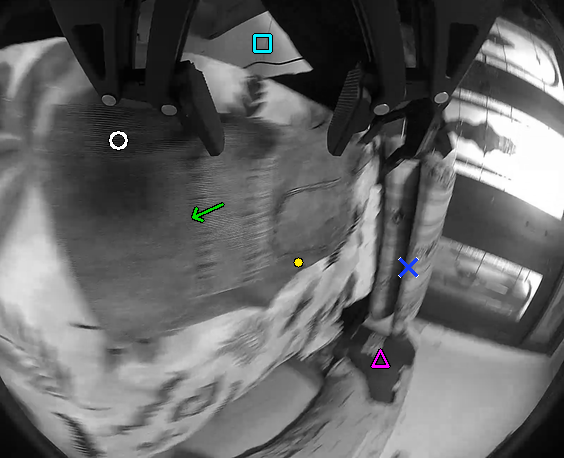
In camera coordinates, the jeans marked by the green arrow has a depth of 16 cm.
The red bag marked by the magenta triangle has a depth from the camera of 59 cm.
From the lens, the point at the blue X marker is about 60 cm away.
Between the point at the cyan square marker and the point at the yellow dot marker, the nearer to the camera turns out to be the point at the yellow dot marker.
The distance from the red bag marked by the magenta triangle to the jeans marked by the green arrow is 81 cm.
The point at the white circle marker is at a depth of 10 cm.
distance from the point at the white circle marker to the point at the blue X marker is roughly 75 cm
